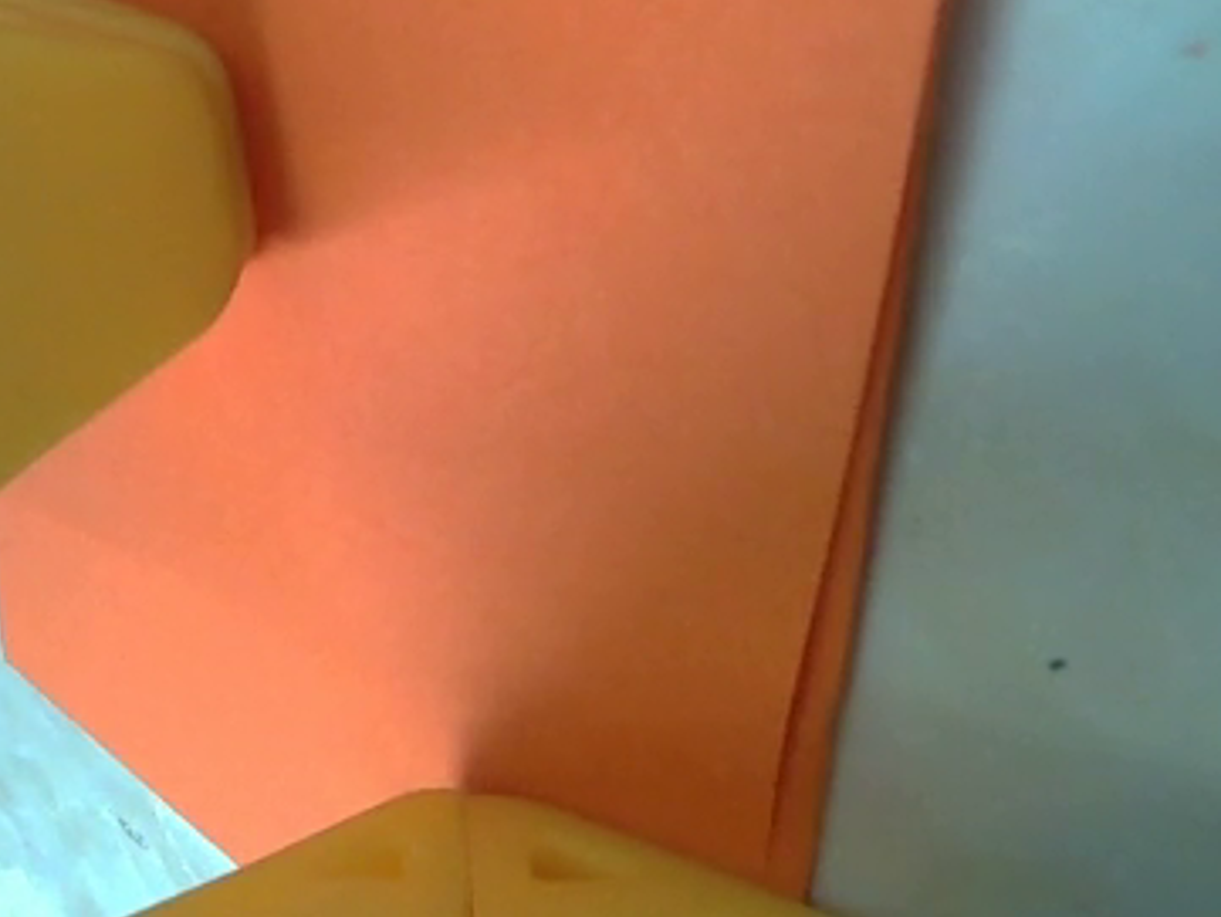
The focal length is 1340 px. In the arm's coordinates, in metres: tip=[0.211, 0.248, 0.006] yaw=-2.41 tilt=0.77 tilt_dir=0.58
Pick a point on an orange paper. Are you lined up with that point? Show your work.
Orange paper: at (478, 509)
Going straight down, the gripper lands at: (484, 859)
Error right in the picture ~ 0.001 m
Error up in the picture ~ 0.028 m
Picture right, in the arm's axes = (cos(yaw), sin(yaw)) = (cos(-2.41), sin(-2.41)) = (-0.744, -0.668)
Picture up, in the arm's axes = (-sin(yaw), cos(yaw)) = (0.668, -0.744)
Move = error right * picture right + error up * picture up = 0.001 * (-0.744, -0.668) + 0.028 * (0.668, -0.744) = (0.018, -0.021) m
Target = tip + move = (0.211, 0.248) + (0.018, -0.021) = (0.229, 0.227) m
Length of the move = sqrt(0.018**2 + (-0.021)**2) = 0.028 m
Lined up (within 0.02 m)? 0.028 >= 0.02, so no
